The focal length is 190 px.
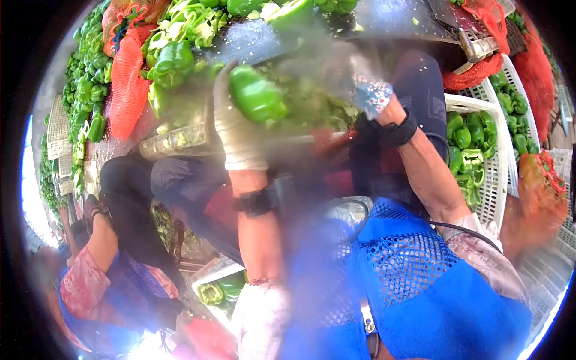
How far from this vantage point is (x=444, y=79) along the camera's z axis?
0.364 meters

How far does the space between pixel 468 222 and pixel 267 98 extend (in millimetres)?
312

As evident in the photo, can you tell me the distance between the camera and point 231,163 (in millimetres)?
229

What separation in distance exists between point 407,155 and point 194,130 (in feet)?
1.321

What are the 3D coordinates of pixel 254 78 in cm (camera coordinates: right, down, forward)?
(-6.4, -13.9, 20.4)

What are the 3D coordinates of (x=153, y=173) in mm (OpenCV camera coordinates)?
(-293, -25, 271)

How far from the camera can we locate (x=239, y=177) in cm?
24.1

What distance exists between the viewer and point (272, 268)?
28.0 cm

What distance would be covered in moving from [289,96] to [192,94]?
234 millimetres

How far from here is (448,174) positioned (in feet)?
0.669

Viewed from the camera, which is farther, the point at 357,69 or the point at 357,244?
the point at 357,244

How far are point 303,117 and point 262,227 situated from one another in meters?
0.266

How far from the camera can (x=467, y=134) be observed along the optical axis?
36.6 cm

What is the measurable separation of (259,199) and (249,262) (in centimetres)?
10.7

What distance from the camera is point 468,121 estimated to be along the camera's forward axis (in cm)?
38.1

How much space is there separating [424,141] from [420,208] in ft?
0.450

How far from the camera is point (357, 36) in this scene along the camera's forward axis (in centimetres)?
24.4

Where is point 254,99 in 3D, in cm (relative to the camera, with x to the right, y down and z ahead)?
(-6.3, -11.0, 21.2)

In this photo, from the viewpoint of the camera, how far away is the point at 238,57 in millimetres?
272
